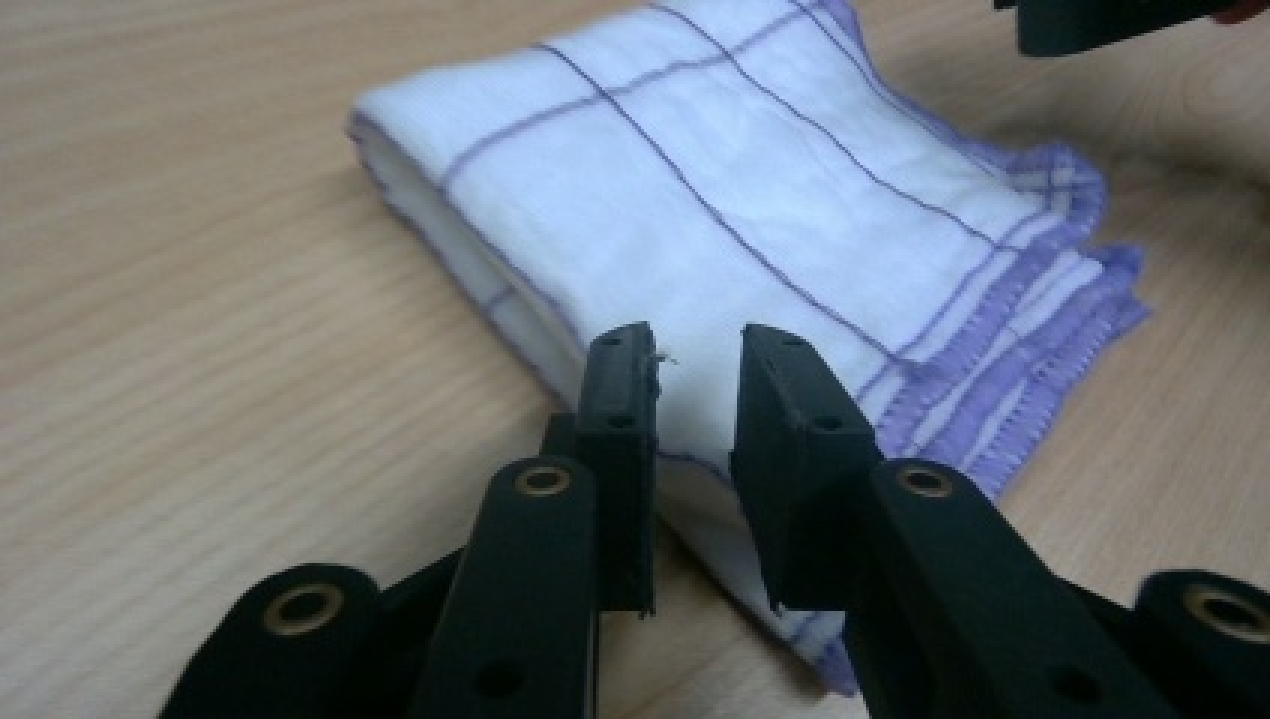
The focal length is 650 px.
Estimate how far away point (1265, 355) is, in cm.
16.7
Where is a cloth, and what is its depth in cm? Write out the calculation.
Location: (672, 172)
Edges: (543, 42), (1013, 474)
Span in pixels = √((1013 − 543)² + (474 − 42)²) = 638 px
True span ≈ 14.1 cm
Distance = focal length × true span / span in pixels = 650 × 14.1 / 638 = 14.4 cm
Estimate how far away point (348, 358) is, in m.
0.129
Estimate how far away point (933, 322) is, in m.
0.142
